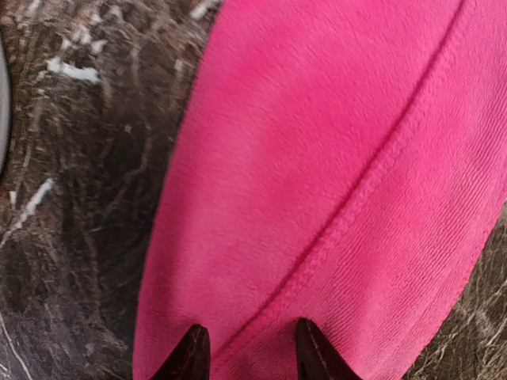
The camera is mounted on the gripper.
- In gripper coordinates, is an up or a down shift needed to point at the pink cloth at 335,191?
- For pointing at the pink cloth at 335,191, the required vertical shift in the gripper's own frame is up.
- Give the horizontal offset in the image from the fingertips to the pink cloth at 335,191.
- 2.7 centimetres right to line up with the pink cloth at 335,191.
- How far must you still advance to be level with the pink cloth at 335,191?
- 1.6 centimetres from the fingertips.
